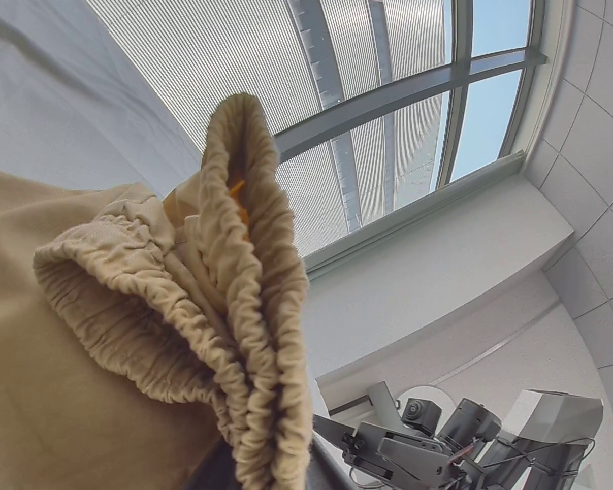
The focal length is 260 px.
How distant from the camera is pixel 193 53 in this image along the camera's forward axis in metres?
0.870

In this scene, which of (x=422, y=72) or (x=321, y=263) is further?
(x=321, y=263)

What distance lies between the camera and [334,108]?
138.8 centimetres

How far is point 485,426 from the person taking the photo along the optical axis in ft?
0.708

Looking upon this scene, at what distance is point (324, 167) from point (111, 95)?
4.198ft

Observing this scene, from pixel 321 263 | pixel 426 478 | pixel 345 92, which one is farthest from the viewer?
pixel 321 263

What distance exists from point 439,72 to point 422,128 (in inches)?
15.27

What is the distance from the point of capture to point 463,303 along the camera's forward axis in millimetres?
1880

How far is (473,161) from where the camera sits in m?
2.331

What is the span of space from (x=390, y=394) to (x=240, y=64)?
8.906 ft

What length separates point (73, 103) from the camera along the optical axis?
0.861 ft

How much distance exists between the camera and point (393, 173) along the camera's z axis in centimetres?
191.5

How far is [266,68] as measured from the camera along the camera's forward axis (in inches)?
42.13

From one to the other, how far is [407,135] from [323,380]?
1.894m

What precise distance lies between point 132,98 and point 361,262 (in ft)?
6.207

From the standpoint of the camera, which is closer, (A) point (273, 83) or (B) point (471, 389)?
(A) point (273, 83)

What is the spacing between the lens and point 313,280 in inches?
82.73

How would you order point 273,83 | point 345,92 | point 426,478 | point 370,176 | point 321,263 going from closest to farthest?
point 426,478 < point 273,83 < point 345,92 < point 370,176 < point 321,263

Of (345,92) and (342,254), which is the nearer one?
(345,92)

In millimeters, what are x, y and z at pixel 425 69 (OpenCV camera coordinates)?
(745, -1072, 1438)

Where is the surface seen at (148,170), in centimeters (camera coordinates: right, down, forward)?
(-28.1, -14.5, 42.4)

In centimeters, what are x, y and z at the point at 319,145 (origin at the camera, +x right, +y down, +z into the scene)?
(7.8, -54.7, 144.1)

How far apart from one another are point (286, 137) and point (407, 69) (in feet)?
2.735
